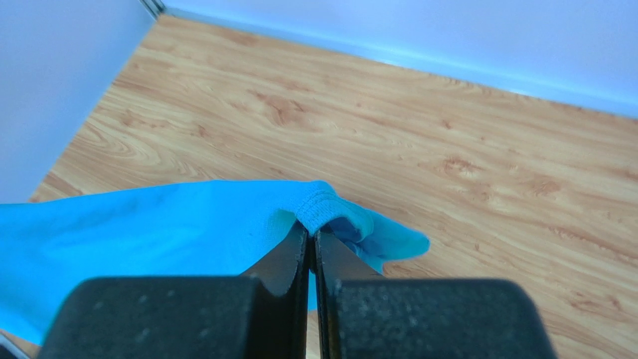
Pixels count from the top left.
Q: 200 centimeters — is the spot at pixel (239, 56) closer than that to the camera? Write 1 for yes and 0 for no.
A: 1
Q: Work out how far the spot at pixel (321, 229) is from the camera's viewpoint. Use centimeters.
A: The camera is 11.8 centimeters from the spot at pixel (321, 229).
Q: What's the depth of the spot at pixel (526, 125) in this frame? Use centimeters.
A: It's 48.7 centimeters away.
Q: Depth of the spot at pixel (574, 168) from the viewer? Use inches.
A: I'd estimate 17.7 inches.
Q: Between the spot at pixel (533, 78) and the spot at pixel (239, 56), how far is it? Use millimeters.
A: I get 534 millimeters.
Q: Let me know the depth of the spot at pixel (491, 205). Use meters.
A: Somewhere near 0.457 meters.
